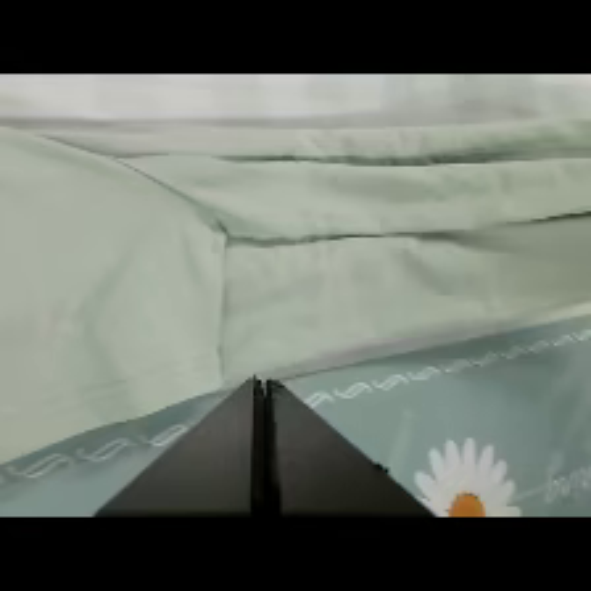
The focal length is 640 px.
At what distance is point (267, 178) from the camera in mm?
425

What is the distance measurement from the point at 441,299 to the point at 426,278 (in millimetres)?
22

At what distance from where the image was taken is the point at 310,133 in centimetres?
44.9

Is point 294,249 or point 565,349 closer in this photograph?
point 294,249

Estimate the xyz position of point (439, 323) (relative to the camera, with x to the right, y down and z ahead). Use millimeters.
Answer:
(125, 13, 484)

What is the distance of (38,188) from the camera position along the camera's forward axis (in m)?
0.35

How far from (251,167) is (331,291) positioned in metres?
0.10

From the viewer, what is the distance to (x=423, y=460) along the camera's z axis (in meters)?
0.45

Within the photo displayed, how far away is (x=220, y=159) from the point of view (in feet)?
1.34

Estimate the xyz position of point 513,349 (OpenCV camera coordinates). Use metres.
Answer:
(0.196, 0.036, 0.522)

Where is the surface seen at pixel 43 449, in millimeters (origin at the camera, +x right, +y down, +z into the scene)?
(-119, 74, 325)

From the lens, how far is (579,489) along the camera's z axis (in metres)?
0.54

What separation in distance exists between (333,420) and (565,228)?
31.9 centimetres

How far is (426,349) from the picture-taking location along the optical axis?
47.3cm

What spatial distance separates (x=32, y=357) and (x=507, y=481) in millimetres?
365

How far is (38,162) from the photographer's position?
0.35m

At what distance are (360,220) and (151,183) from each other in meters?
0.16

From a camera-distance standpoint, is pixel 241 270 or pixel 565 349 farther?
pixel 565 349

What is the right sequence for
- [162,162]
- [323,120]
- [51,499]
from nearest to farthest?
[51,499] → [162,162] → [323,120]

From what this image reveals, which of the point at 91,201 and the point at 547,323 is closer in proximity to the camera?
the point at 91,201

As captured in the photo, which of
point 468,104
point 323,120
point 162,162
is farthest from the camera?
point 468,104

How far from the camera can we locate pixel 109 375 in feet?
1.14

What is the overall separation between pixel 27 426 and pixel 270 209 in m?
0.20
